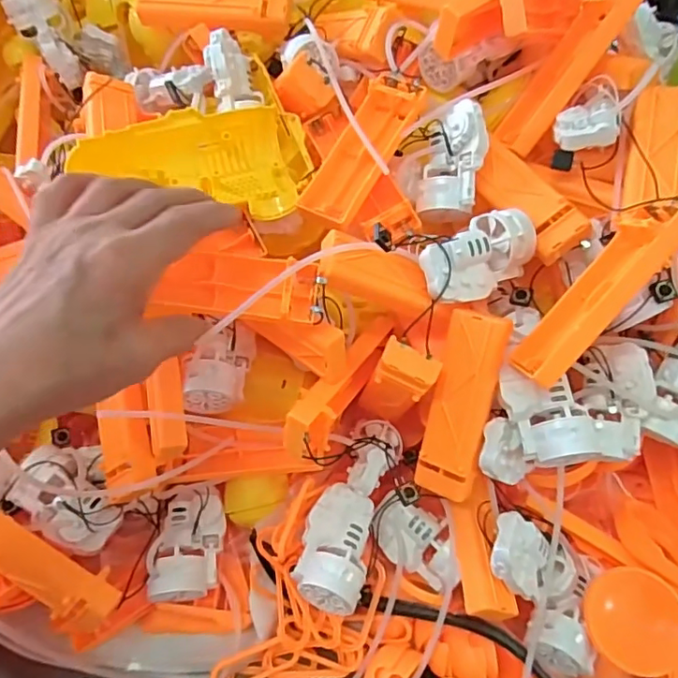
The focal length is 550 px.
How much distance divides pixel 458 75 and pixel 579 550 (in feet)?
1.060

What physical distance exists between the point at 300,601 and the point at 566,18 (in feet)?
1.342

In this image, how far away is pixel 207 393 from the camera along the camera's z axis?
328 mm

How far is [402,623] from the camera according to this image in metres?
0.343

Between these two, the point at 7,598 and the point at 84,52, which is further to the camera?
the point at 84,52

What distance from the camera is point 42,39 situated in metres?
0.420

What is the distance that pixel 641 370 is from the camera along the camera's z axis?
32.0 centimetres

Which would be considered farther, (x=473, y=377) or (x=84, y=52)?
(x=84, y=52)

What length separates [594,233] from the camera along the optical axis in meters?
0.333

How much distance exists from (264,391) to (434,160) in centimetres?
18.4

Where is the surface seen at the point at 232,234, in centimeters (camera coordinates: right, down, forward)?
(-6.6, -6.5, 34.5)

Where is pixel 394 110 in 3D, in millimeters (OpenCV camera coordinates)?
(36, -147, 359)

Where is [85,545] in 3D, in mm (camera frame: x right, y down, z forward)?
(-154, 125, 336)

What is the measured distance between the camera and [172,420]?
0.314 meters

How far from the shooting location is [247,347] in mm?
359

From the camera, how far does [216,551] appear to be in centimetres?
35.1

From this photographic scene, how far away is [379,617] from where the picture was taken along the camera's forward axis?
1.110 feet

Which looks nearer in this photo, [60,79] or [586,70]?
[586,70]

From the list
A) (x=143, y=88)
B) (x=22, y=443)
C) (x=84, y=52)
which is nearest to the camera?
(x=22, y=443)

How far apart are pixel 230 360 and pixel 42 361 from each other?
0.148 m

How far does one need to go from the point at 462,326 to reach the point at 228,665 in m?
0.243

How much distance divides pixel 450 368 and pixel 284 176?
0.169 metres

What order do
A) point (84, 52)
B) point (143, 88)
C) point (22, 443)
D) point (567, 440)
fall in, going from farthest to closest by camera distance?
point (84, 52) → point (143, 88) → point (22, 443) → point (567, 440)
